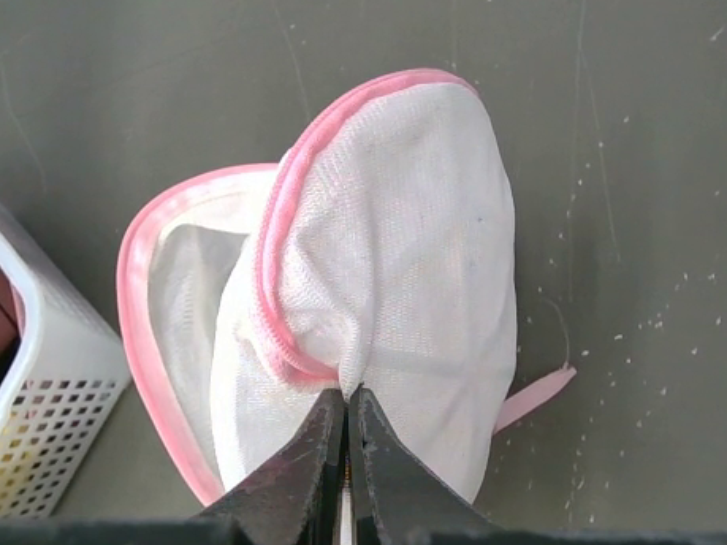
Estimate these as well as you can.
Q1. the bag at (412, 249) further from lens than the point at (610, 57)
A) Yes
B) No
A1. B

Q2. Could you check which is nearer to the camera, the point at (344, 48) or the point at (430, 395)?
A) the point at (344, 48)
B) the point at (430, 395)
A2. B

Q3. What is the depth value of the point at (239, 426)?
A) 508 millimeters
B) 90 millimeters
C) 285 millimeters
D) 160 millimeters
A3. D

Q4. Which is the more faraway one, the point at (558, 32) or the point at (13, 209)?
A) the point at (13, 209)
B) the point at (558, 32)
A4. A

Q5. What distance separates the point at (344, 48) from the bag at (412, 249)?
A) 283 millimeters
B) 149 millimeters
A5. A

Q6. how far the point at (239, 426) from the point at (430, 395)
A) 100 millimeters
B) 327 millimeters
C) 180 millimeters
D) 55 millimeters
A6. D

